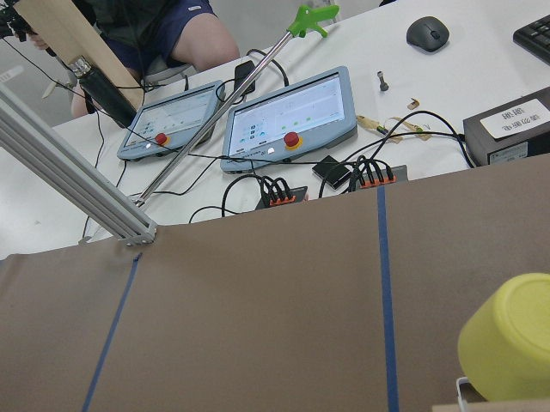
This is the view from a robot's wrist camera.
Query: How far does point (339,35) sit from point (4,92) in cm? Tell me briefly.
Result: Best guess: 79.3 cm.
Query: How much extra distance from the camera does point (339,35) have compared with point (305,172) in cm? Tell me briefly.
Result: About 25.9 cm.
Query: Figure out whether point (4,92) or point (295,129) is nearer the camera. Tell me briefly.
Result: Point (4,92), I think.
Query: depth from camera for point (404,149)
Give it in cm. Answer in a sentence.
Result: It's roughly 69.4 cm from the lens.
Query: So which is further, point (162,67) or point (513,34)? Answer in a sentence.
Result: Point (162,67) is the farther one.
